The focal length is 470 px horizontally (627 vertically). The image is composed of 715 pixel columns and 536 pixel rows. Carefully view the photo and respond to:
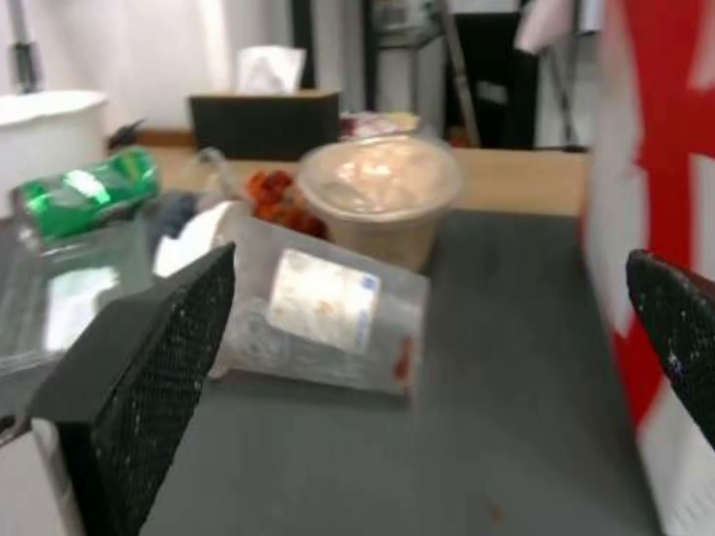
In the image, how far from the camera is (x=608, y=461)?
9.73 inches

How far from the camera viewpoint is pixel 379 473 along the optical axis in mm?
263

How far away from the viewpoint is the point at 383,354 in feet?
0.975

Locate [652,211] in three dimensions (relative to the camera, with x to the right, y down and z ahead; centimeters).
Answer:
(15.2, -2.2, 22.8)

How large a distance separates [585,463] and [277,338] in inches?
7.28

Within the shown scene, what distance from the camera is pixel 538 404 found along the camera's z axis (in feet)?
0.938

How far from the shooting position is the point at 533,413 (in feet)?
0.920

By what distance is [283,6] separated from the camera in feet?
3.303

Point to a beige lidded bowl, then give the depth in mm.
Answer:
[383, 188], 496 mm

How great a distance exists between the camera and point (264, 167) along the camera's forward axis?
0.745 metres

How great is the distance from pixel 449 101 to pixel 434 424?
2.647 metres

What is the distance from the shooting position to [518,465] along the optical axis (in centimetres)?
25.2

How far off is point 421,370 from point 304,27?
2.509 feet

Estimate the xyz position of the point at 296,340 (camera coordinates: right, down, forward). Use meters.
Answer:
(-0.037, 0.033, 0.295)

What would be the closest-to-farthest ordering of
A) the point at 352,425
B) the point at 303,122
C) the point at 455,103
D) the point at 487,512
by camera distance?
1. the point at 487,512
2. the point at 352,425
3. the point at 303,122
4. the point at 455,103

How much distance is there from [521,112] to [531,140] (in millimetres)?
135

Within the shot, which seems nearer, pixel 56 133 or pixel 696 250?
pixel 696 250

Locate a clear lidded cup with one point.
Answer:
(321, 316)

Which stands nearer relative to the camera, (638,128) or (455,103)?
(638,128)
